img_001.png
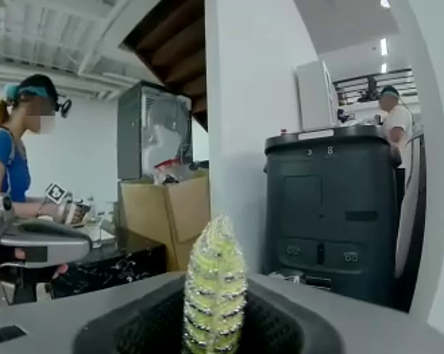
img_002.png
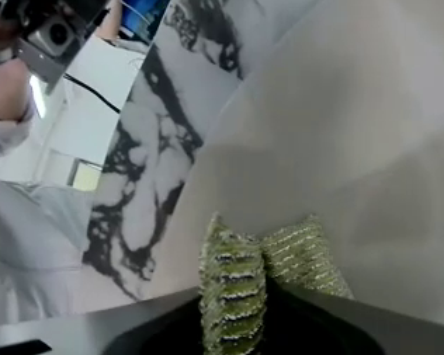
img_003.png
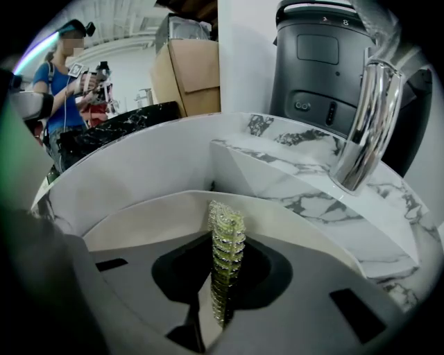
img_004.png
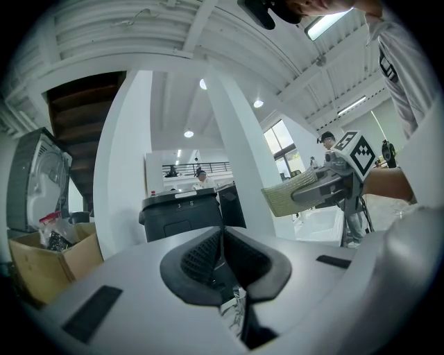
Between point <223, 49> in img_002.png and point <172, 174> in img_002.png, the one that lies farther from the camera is point <223, 49> in img_002.png.
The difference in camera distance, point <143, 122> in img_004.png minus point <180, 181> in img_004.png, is -4.49 m.
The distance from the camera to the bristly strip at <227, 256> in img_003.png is 0.07 m.
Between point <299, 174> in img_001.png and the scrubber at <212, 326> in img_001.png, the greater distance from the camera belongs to point <299, 174> in img_001.png.
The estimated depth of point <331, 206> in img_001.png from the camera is 0.75 m.
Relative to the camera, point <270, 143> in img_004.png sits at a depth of 5.97 m.
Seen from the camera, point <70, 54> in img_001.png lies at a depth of 2.26 m.
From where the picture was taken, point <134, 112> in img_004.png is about 0.88 m away.
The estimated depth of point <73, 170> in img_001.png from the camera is 2.83 m.
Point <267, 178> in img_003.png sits 0.13 m from the camera.
